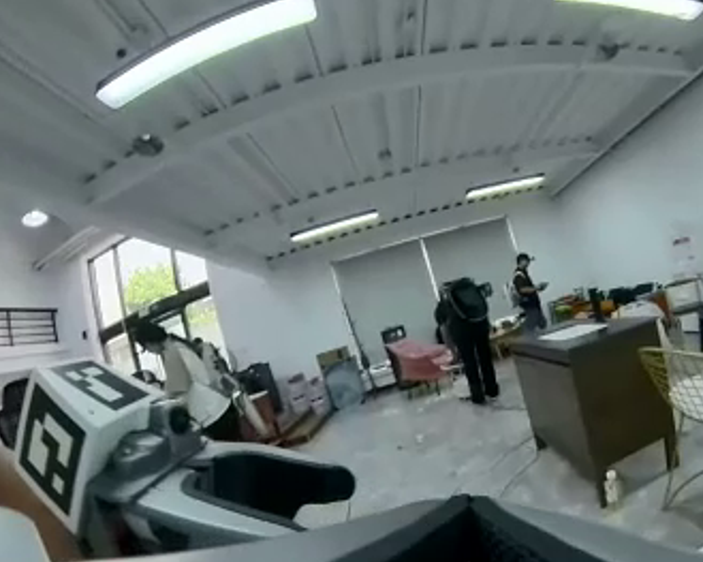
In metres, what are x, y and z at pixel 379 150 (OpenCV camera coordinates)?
(0.240, -1.381, 3.475)

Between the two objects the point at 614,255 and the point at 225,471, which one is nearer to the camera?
the point at 225,471

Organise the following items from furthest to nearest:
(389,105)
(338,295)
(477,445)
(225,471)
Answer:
(338,295)
(389,105)
(477,445)
(225,471)

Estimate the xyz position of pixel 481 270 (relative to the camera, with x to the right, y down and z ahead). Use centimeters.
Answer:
(193.5, -21.0, 467.4)

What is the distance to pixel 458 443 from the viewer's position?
2.20m

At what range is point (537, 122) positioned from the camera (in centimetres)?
315.0

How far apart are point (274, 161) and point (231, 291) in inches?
129.04

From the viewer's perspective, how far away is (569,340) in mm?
1113

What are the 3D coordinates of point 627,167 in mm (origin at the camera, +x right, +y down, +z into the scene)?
(3350, -1684, 3157)

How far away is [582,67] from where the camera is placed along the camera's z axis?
1958mm

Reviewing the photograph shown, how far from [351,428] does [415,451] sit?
1.66 meters

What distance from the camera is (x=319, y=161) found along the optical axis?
11.460ft

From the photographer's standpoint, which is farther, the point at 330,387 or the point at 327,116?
the point at 330,387

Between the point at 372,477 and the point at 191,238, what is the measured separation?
3517 mm

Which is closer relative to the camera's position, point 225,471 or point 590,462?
point 225,471

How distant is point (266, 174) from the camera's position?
11.514ft

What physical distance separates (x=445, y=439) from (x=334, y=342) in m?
3.24

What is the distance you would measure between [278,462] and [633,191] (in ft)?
15.67

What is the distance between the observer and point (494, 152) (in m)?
3.80

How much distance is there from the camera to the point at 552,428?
4.149 feet

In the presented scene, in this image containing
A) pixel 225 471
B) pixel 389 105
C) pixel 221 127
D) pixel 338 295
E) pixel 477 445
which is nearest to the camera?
pixel 225 471

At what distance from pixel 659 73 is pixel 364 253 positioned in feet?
14.54

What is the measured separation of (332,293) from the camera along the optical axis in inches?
216.23
